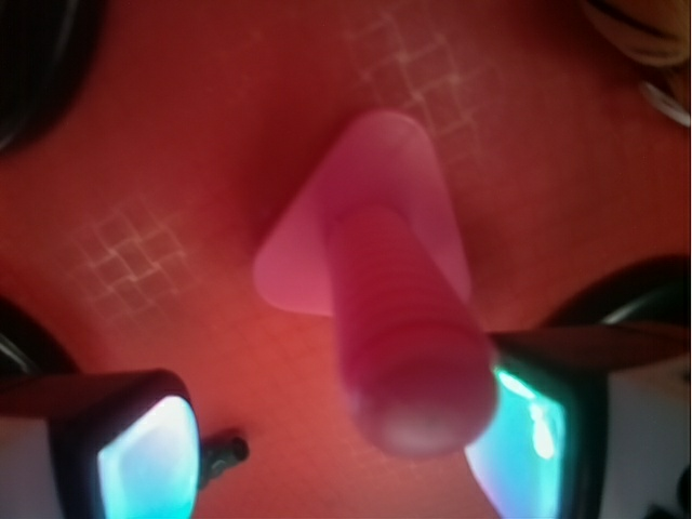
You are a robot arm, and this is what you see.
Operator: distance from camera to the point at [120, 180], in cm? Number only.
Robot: 7.9
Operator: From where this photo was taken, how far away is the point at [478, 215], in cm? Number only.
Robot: 8.5
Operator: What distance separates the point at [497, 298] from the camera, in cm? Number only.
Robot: 9.6
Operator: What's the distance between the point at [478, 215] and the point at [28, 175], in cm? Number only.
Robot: 10.7
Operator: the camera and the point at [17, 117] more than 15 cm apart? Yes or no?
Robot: No
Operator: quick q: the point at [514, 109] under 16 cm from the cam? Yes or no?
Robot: Yes
